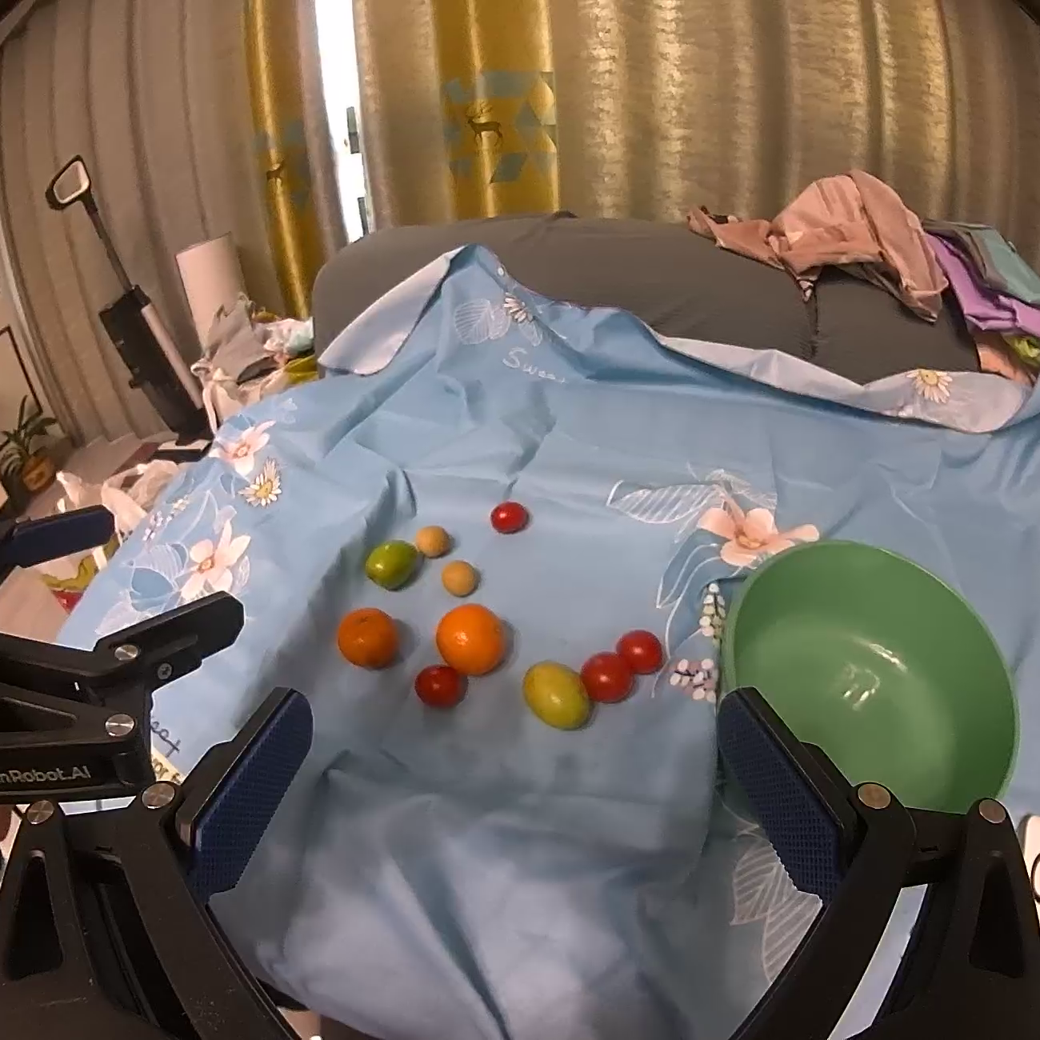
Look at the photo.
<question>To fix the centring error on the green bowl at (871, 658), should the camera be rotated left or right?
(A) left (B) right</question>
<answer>B</answer>
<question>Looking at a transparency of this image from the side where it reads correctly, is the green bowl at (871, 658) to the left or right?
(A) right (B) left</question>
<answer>A</answer>
